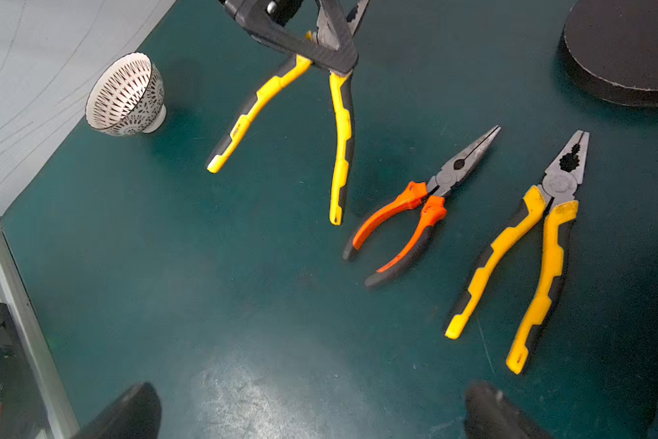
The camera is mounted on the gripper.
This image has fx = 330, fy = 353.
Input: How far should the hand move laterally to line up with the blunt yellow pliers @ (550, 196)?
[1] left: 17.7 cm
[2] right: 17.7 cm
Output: [2] right: 17.7 cm
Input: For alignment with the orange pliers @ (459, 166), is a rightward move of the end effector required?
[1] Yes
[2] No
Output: [1] Yes
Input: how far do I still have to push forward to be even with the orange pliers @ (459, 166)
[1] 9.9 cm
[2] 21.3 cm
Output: [2] 21.3 cm
